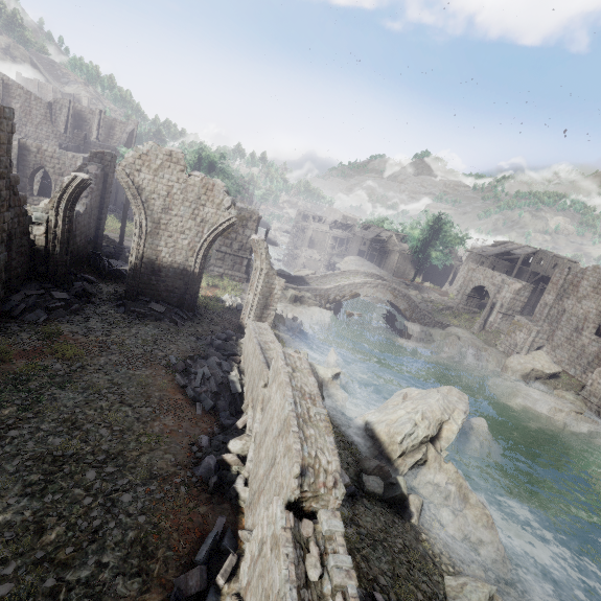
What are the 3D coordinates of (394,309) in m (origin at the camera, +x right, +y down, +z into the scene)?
(11.60, 1.15, 40.83)

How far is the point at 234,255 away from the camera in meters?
27.7

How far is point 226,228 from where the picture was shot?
16.8 metres

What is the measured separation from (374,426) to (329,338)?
1453cm

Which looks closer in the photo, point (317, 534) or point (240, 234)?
point (317, 534)

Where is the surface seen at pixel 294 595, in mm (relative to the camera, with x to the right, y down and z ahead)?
(-61, 3078, 3521)

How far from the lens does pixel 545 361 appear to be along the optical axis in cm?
2831

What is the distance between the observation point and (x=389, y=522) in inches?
375

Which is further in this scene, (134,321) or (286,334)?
(286,334)

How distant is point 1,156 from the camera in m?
10.5

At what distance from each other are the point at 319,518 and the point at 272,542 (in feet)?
2.30

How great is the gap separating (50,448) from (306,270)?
39.1 meters

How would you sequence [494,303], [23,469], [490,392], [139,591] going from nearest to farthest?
[139,591], [23,469], [490,392], [494,303]

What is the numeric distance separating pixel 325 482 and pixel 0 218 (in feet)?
42.7

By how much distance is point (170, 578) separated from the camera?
5.67 m

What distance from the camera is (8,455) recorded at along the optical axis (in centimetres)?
711

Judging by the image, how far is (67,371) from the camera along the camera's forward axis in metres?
10.2

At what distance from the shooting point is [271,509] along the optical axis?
15.5 ft

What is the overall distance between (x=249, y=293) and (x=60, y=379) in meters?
9.87

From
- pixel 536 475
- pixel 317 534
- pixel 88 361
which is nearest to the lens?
pixel 317 534

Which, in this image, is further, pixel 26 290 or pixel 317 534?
pixel 26 290

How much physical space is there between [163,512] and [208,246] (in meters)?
12.4

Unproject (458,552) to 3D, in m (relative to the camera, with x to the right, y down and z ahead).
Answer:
(4.81, 7.65, 10.12)
